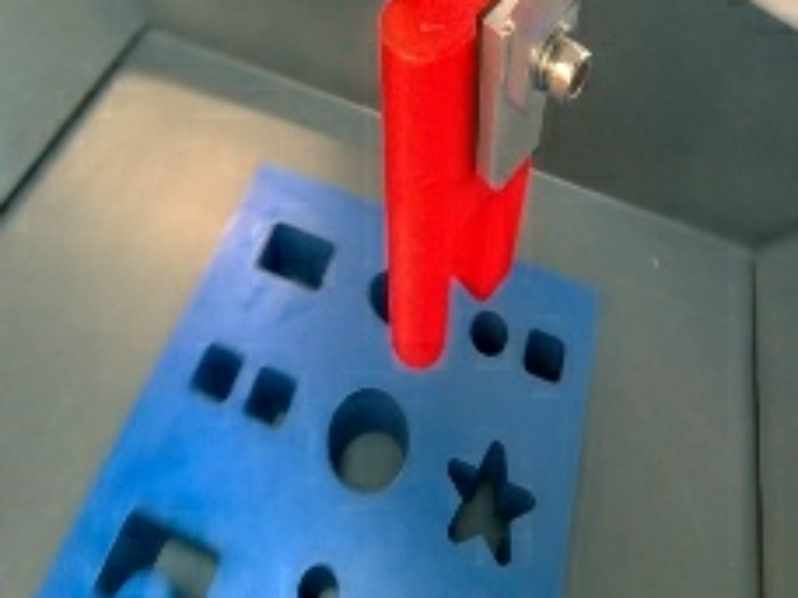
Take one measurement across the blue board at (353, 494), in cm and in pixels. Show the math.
Physical size ≈ 22.5 cm
Opposite edges: (138, 410), (561, 576)
Size in the image = √((561 − 138)² + (576 − 410)²) = 454 px
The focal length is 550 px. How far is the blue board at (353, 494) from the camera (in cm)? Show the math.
Depth = focal length × physical size / size in the image = 550 × 22.5 / 454 = 27.3 cm
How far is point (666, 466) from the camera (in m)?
0.340
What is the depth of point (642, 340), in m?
0.379
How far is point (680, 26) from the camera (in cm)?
35.9
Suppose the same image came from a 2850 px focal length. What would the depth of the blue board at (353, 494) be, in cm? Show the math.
Depth = focal length × physical size / size in the image = 2850 × 22.5 / 454 = 141.2 cm
